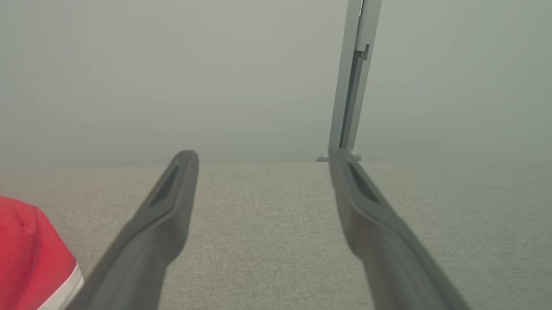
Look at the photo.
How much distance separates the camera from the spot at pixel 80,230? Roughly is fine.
Roughly 31 cm.
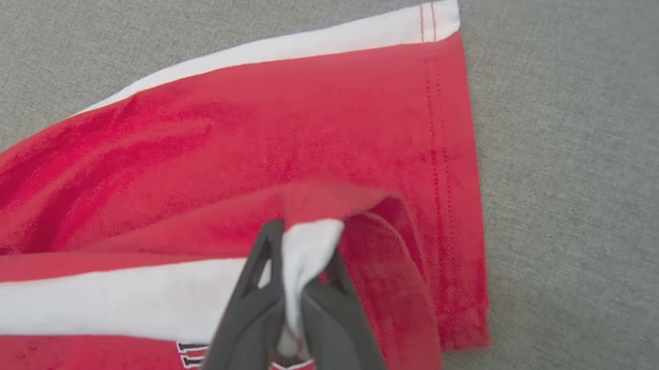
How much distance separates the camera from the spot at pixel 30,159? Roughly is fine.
Roughly 22 cm.
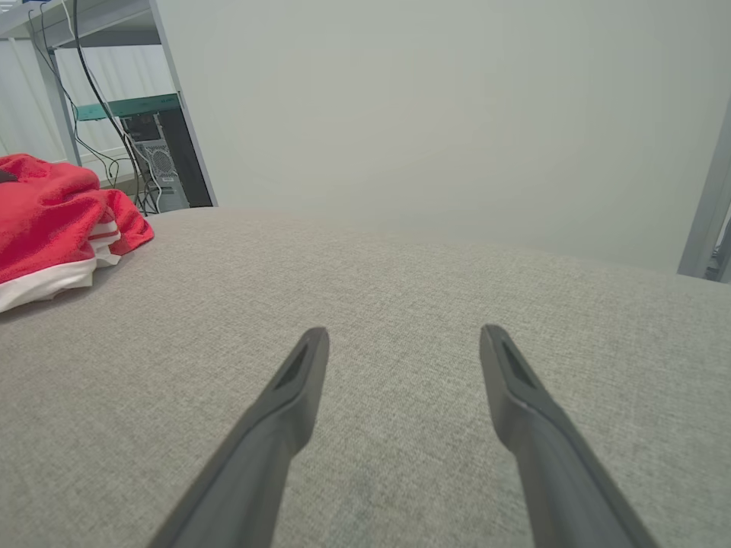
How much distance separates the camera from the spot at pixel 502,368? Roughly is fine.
Roughly 8 cm.
